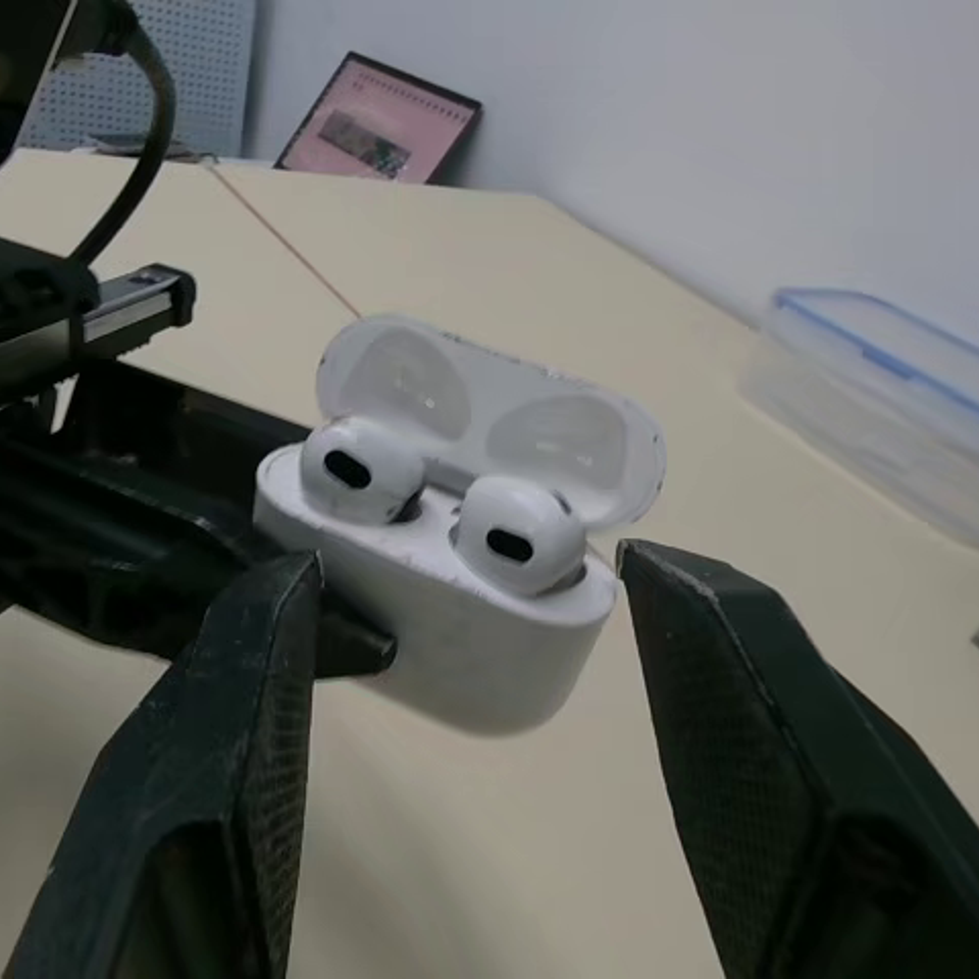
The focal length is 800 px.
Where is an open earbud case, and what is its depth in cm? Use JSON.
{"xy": [455, 610], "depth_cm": 10.6}
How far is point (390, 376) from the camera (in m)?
0.114
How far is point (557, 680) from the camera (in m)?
0.108
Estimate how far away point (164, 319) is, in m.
0.174
